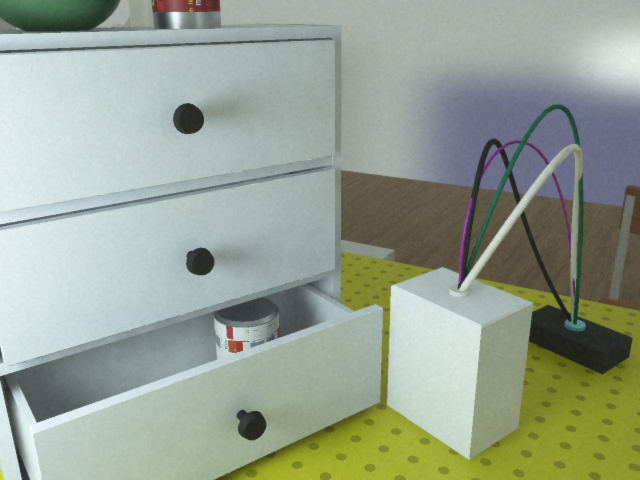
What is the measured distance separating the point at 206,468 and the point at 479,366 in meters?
0.283

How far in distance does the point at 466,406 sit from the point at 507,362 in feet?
0.205

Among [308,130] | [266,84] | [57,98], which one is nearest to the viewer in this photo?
[57,98]

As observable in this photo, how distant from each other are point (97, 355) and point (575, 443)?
1.730 ft

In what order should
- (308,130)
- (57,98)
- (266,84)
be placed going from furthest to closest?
(308,130) → (266,84) → (57,98)

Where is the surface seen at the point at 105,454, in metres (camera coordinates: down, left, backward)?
(0.182, 0.182, -0.525)

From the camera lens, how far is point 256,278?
0.675 m

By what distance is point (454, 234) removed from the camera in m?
4.047

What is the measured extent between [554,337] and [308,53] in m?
0.506

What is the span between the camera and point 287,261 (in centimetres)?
69.4

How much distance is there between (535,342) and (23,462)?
2.146 ft

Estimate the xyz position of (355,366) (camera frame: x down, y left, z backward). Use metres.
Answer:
(0.139, -0.039, -0.679)

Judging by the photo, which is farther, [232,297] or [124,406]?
[232,297]

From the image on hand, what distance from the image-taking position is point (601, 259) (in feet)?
11.886

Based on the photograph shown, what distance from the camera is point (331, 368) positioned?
65.8 centimetres

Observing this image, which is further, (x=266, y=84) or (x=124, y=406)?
(x=266, y=84)

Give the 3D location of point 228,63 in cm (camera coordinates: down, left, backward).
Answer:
(-16.7, 8.7, -58.6)

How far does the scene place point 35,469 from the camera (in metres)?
0.544

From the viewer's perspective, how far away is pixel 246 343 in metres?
0.680

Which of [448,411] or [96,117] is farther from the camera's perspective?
[448,411]

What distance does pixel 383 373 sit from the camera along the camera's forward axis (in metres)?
0.803

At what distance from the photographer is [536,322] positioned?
0.861 meters

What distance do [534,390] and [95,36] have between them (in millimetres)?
627
